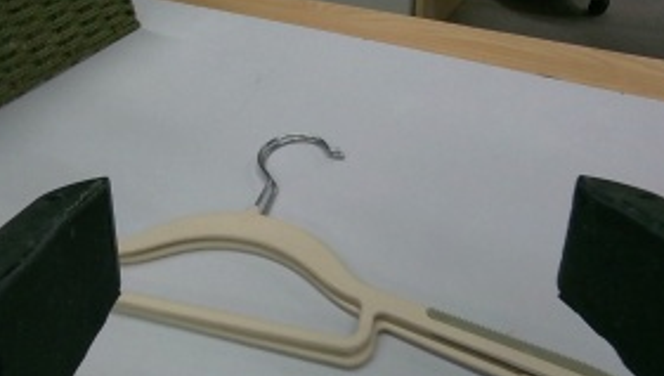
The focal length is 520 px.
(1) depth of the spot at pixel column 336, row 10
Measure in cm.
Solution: About 54.1 cm.
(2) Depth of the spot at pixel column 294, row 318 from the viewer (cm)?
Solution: About 24.9 cm.
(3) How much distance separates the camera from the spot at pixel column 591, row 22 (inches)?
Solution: About 65.8 in.
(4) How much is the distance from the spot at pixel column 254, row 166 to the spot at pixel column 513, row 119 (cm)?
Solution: About 17.6 cm.
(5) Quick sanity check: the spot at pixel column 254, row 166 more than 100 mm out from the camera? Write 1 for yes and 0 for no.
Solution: 1
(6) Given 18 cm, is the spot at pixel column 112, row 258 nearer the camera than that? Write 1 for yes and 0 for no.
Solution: 1
